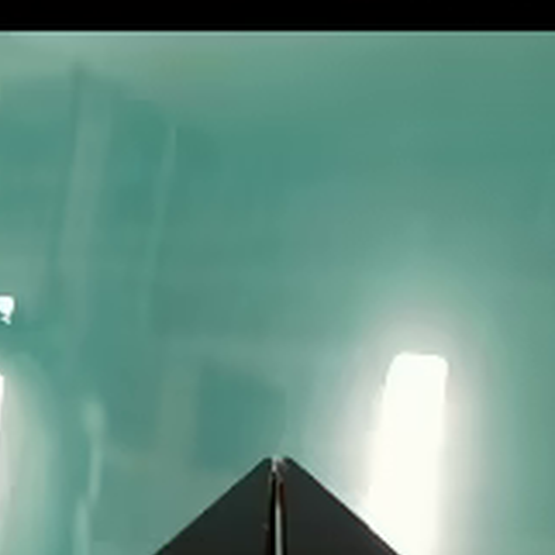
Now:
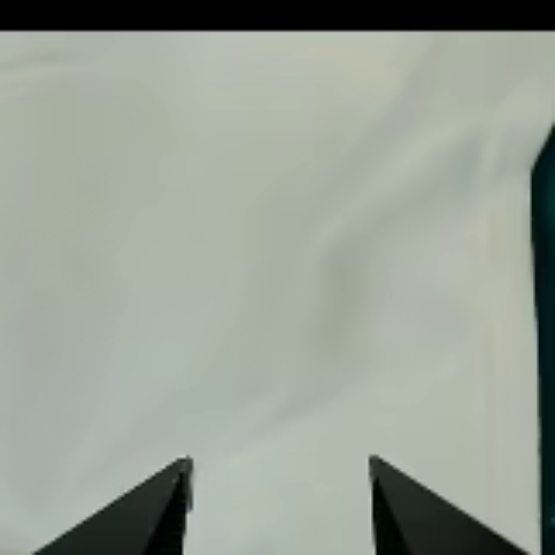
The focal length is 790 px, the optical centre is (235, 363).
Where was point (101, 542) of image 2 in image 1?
on the gripper
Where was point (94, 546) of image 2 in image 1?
on the gripper
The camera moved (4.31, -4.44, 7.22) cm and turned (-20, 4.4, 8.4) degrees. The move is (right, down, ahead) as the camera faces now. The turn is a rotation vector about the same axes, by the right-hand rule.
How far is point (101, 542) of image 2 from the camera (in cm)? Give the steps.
Same point in image 1: it moves with the camera, so can't triangulate
Depth ≈ 12.4 cm
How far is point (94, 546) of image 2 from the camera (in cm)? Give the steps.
Same point in image 1: it moves with the camera, so can't triangulate
Depth ≈ 12.2 cm
